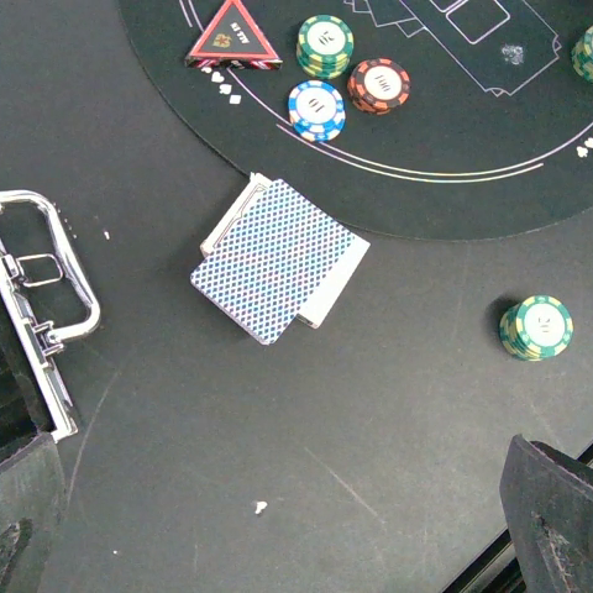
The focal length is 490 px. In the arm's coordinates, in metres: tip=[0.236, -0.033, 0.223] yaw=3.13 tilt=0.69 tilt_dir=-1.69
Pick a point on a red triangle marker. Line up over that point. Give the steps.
Red triangle marker: pixel (232, 40)
Going straight down, the gripper lands at: (253, 433)
Offset right in the picture ≈ -0.022 m
Offset up in the picture ≈ 0.275 m
Picture right, in the arm's axes = (cos(yaw), sin(yaw)) = (cos(3.13), sin(3.13)) = (-1.000, 0.012)
Picture up, in the arm's axes = (-sin(yaw), cos(yaw)) = (-0.012, -1.000)
Move = offset right × picture right + offset up × picture up = -0.022 × (-1.000, 0.012) + 0.275 × (-0.012, -1.000) = (0.019, -0.275) m
Target = tip + move = (0.236, -0.033) + (0.019, -0.275) = (0.255, -0.308) m
Distance to move = √(0.019² + (-0.275)²) = 0.276 m
Already lined up (within 0.02 m)? 0.276 ≥ 0.02, so no
